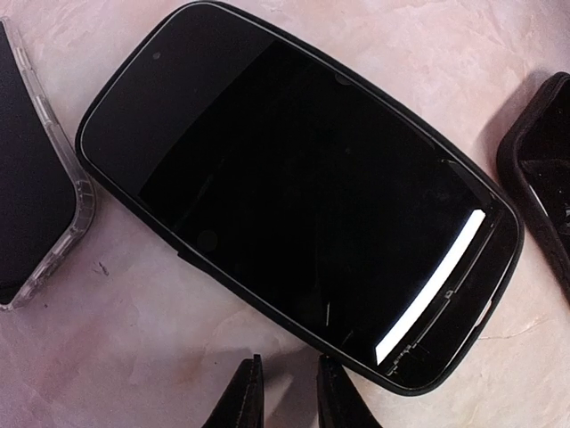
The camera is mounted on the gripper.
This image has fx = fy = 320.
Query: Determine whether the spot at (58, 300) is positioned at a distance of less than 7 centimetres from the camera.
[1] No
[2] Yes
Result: 1
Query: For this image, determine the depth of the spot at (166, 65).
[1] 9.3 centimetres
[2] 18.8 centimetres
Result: 1
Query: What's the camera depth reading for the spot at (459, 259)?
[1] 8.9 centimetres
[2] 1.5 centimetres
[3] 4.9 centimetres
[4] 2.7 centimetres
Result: 1
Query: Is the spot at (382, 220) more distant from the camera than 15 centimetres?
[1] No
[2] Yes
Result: 1
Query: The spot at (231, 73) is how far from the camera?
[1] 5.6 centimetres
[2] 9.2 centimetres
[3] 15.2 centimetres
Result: 2
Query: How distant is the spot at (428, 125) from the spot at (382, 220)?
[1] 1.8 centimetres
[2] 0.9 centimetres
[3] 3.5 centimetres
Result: 3
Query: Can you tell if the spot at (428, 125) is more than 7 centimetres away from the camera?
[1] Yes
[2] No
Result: 1
